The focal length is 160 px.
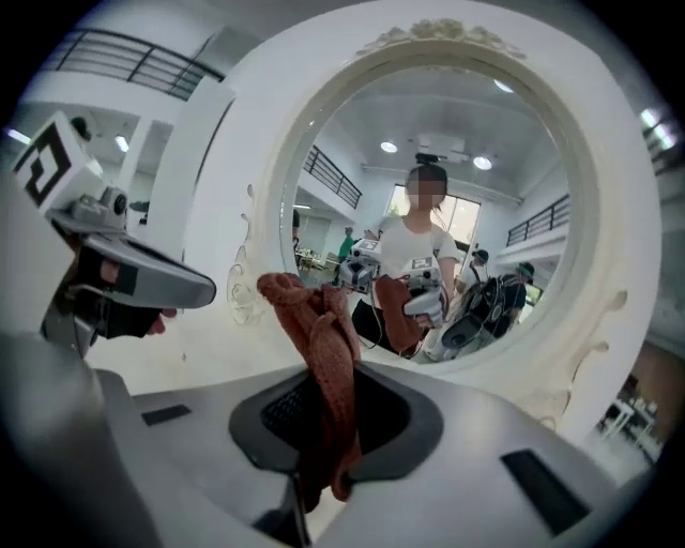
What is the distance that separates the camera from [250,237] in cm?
29.1

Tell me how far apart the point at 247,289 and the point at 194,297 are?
219mm

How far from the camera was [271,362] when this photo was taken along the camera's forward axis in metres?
0.279

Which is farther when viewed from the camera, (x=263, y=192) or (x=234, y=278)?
(x=234, y=278)

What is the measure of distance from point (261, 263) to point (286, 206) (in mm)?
119

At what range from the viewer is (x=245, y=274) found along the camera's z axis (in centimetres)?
30.7

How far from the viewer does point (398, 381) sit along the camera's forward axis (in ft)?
0.228

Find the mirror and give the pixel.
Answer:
(354, 149)

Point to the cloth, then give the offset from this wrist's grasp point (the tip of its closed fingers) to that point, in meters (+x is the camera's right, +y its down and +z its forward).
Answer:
(320, 354), offset (-0.005, -0.009, -0.020)

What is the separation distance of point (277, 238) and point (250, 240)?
0.063 meters

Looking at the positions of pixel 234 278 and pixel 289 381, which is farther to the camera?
pixel 234 278

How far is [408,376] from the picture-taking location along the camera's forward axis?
7.3 cm

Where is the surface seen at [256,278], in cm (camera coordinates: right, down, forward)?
(-16.1, 0.3, 28.4)

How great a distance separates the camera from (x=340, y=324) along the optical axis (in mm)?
98

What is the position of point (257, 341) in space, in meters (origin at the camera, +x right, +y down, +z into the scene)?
(-0.177, 0.136, 0.304)

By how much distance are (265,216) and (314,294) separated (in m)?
0.230

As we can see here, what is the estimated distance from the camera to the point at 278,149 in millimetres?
245

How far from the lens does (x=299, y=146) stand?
257 millimetres

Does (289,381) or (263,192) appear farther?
(263,192)
